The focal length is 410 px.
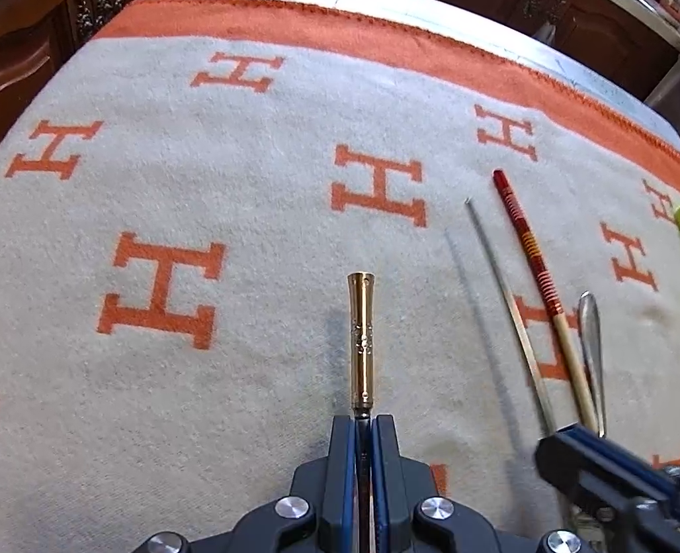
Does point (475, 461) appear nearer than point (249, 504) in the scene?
No

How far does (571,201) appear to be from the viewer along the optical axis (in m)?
0.226

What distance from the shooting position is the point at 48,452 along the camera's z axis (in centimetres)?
10.5

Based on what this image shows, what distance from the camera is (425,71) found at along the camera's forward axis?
262 mm

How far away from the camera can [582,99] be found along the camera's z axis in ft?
1.046

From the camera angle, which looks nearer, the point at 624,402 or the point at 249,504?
the point at 249,504

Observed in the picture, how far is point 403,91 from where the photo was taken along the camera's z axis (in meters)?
0.239

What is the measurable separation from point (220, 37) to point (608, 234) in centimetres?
28.8

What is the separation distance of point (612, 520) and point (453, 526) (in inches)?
2.64

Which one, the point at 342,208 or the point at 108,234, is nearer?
the point at 108,234

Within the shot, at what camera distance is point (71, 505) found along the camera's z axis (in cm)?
9.9

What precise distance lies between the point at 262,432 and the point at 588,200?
242mm

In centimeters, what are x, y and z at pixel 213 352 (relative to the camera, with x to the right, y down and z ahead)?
(-4.5, 2.6, 13.7)

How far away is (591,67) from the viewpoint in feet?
2.507

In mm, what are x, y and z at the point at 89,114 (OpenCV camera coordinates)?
(-139, -94, 184)

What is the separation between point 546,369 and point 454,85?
0.668 ft

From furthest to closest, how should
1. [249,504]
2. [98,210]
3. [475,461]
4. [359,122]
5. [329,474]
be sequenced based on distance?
[359,122], [98,210], [475,461], [249,504], [329,474]

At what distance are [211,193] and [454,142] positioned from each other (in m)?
0.140

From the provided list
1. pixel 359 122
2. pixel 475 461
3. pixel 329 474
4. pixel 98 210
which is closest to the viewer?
pixel 329 474

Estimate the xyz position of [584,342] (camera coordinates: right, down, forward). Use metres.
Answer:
(0.121, 0.030, 0.173)

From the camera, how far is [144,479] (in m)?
0.110

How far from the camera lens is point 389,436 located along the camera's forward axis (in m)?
0.103

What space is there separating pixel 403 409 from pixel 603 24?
3.290 ft
